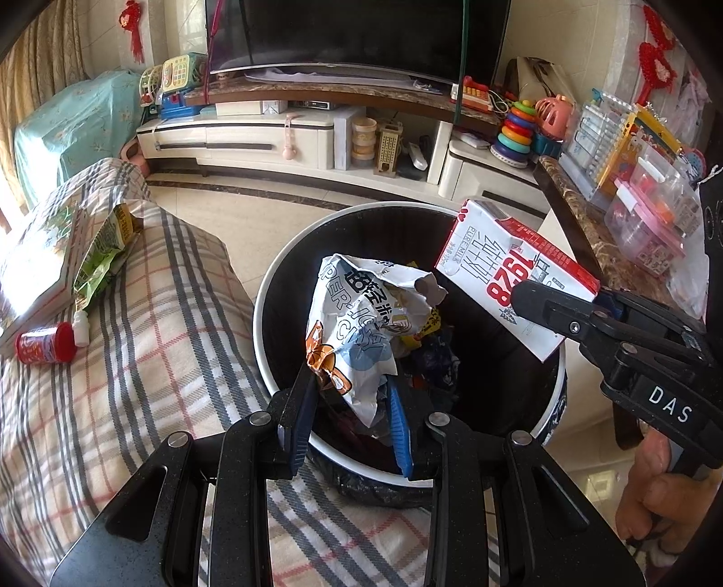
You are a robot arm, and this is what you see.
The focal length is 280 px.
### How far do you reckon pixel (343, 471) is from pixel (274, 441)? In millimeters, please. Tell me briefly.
Estimated: 68 mm.

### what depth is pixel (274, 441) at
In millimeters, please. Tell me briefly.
72 mm, roughly.

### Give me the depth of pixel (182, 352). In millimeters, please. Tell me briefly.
Around 150 mm.

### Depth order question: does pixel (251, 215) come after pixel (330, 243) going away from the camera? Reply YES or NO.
YES

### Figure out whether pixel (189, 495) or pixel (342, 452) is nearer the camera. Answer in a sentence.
That's pixel (189, 495).

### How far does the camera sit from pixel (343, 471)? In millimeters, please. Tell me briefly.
121 mm, roughly.

